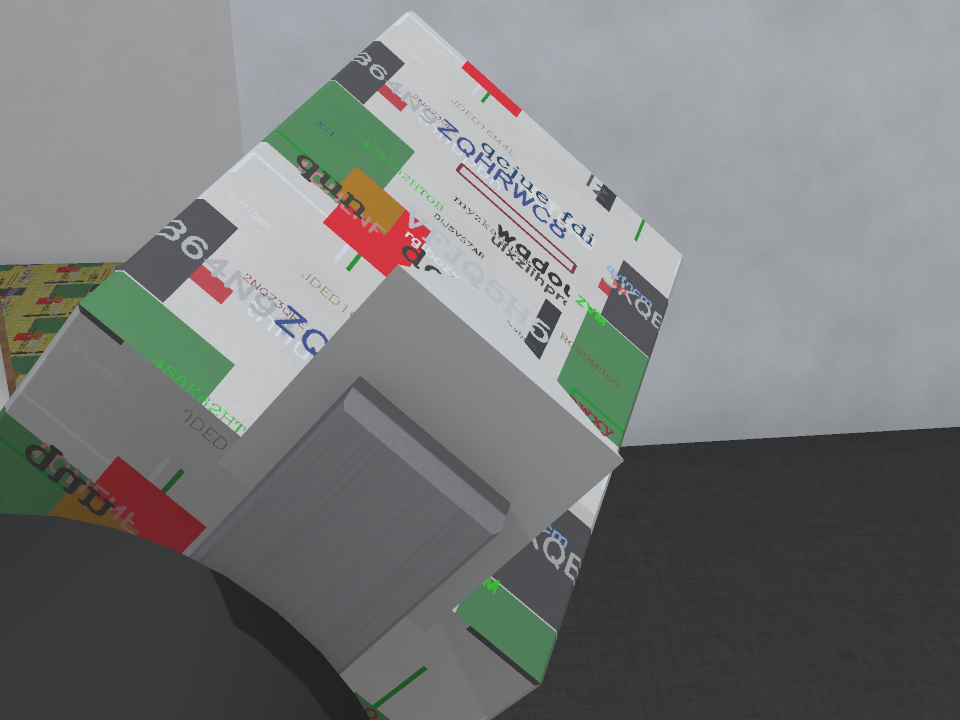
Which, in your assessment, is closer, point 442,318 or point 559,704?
point 442,318

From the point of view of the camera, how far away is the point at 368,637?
131 mm

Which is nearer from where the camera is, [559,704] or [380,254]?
[380,254]

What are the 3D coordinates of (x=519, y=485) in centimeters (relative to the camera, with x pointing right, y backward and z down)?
(0.4, -12.6, 1.2)

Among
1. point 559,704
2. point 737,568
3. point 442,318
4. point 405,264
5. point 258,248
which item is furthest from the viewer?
point 737,568

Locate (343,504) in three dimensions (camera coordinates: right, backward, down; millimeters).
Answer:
(-13, -124, 14)

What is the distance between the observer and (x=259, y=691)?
0.402ft

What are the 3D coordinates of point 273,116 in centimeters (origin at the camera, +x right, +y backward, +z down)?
(-10.9, -69.7, -12.9)

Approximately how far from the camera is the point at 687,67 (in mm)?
706

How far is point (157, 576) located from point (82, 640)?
1.1cm

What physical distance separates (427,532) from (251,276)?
0.069m

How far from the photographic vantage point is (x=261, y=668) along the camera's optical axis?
0.124 meters

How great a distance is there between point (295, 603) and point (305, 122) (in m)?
0.103

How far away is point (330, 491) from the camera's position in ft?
0.406

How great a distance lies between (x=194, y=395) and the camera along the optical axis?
16.1 centimetres

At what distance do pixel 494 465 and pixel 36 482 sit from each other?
0.258ft

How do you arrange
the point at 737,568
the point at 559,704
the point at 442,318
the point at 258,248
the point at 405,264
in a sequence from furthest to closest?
the point at 737,568
the point at 559,704
the point at 405,264
the point at 258,248
the point at 442,318

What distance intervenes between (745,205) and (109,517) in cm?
60.8

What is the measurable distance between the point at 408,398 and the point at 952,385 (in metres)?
0.733

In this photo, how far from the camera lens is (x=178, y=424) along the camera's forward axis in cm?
16.3

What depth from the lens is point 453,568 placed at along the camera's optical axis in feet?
0.409

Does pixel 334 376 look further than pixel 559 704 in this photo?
No

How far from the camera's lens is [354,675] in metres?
0.178
